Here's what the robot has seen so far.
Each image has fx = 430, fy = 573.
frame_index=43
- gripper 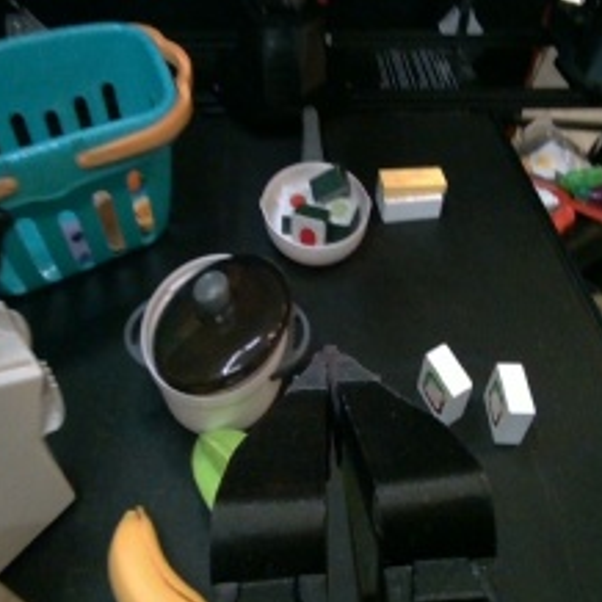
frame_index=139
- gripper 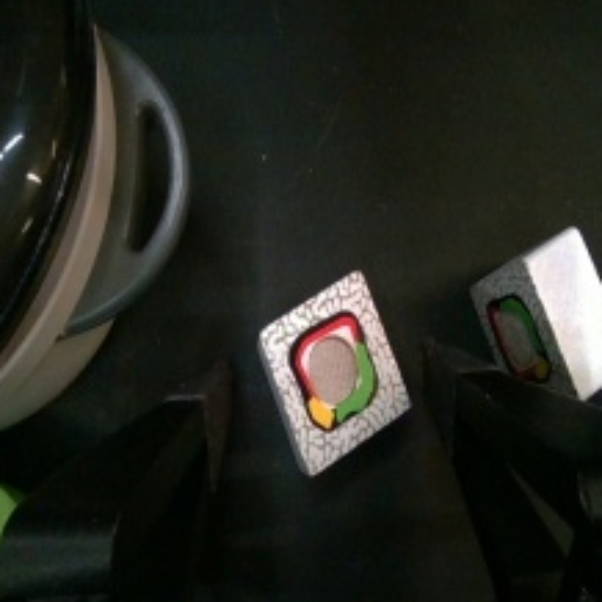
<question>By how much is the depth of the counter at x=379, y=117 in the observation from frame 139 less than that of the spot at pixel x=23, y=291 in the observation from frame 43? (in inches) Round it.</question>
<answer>10</answer>
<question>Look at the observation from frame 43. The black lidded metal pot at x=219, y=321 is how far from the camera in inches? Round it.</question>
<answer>12</answer>
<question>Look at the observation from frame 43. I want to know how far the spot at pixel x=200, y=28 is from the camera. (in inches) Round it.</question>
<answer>27</answer>
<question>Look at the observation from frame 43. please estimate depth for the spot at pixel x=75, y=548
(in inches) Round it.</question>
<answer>12</answer>
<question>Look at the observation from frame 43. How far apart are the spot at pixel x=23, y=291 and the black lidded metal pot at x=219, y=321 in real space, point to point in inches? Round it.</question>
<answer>9</answer>
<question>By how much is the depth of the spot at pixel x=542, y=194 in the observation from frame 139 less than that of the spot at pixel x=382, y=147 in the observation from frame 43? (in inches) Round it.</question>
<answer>15</answer>
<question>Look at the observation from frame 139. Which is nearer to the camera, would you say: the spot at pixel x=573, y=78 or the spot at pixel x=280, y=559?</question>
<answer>spot at pixel x=280, y=559</answer>
